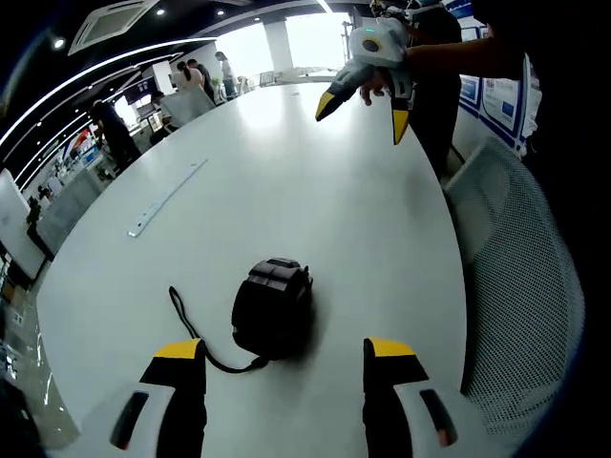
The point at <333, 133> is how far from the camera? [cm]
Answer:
The camera is 49.4 cm from the point at <333, 133>.
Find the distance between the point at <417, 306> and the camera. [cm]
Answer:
The point at <417, 306> sits about 19.1 cm away.
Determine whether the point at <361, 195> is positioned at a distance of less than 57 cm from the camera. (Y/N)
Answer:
Y.
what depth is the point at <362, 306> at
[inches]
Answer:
Its depth is about 8.0 in.
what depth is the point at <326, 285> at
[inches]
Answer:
Roughly 8.9 in from the viewpoint.
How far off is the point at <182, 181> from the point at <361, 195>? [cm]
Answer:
Looks like 41.0 cm.
